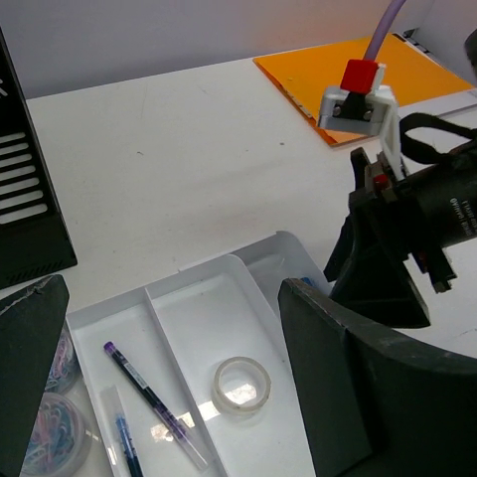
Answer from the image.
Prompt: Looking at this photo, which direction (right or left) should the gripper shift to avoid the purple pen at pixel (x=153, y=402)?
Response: right

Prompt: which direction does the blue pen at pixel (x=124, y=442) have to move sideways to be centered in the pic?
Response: right

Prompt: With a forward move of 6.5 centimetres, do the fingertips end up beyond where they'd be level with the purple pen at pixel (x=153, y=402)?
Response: yes

